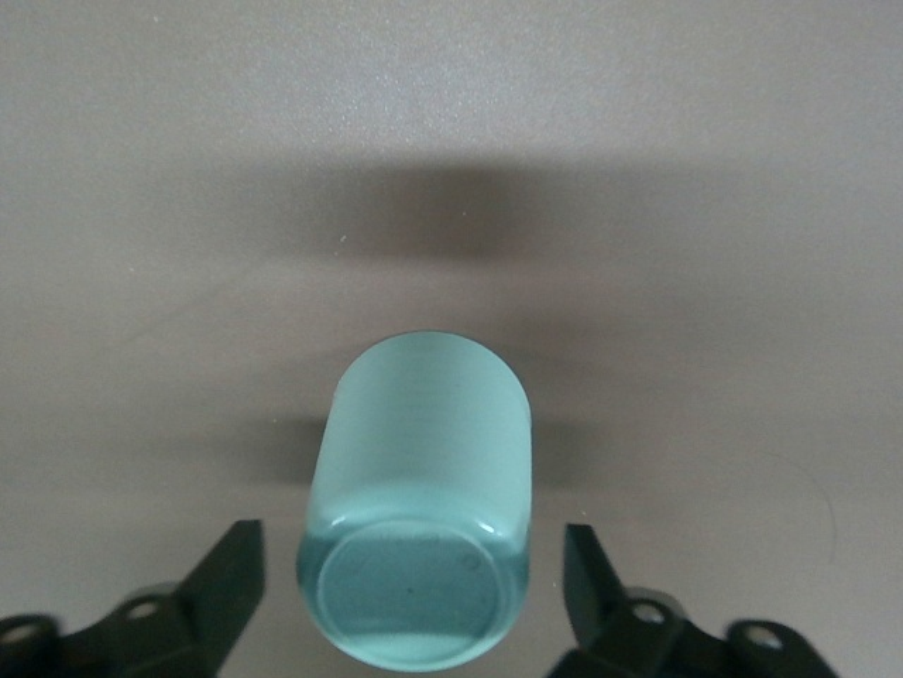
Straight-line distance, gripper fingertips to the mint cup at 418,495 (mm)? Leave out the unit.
45
